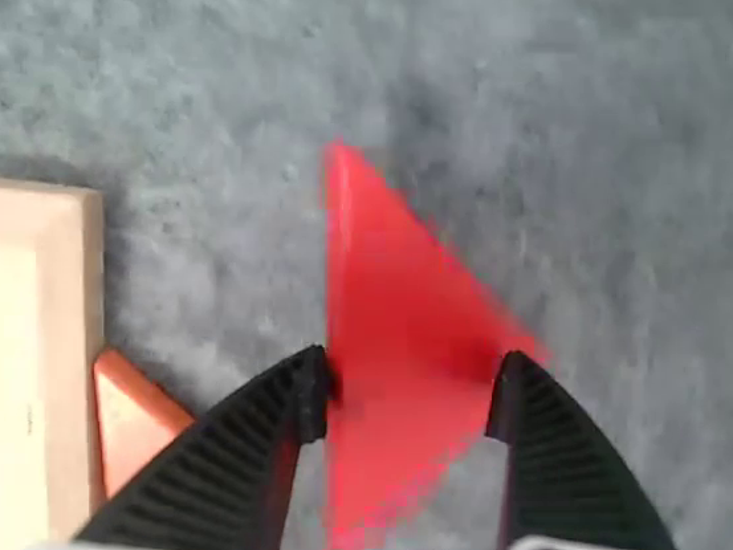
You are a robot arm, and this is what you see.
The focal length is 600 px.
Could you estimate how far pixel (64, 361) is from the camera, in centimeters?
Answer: It's roughly 12.9 cm from the lens.
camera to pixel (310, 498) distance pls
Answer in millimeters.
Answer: Pixel (310, 498) sits about 152 mm away.
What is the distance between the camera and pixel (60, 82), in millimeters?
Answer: 123 mm.
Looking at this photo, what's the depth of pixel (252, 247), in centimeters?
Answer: Pixel (252, 247) sits about 13.3 cm away.
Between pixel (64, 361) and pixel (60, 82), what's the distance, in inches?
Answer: roughly 2.3 in
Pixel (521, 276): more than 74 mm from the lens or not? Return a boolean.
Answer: true
